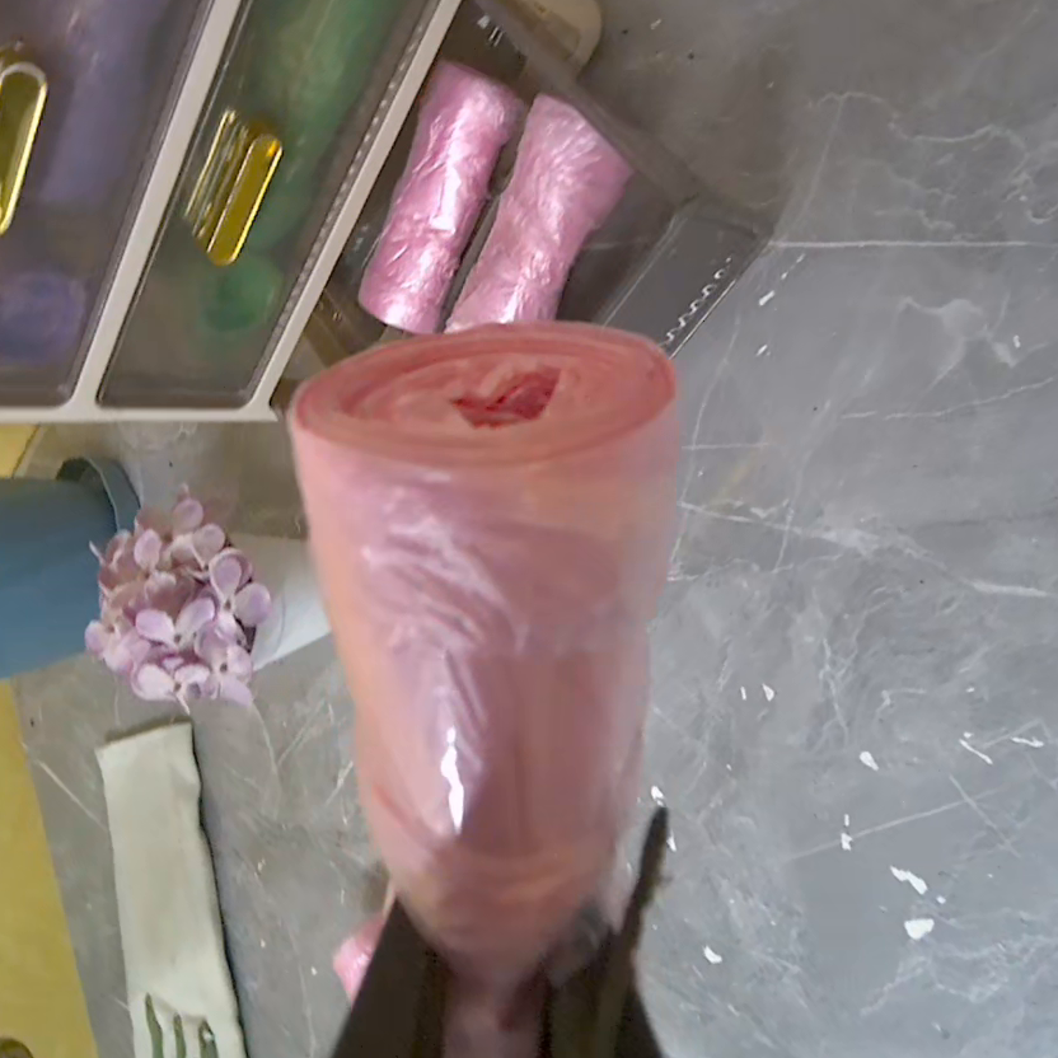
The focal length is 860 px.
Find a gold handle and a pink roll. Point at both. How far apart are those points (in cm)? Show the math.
Gold handle: pixel (244, 153), depth ≈ 28.6 cm
Pink roll: pixel (466, 106), depth ≈ 33.4 cm
Gap across the image ≈ 7.9 cm
Depth gap = 33.4 − 28.6 = 4.8 cm
Total distance = √(gap across the image² + depth gap²) = √(7.9² + 4.8²) = 9.2 cm
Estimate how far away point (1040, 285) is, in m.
0.254
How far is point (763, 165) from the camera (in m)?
0.311
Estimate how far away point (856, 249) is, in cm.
28.9
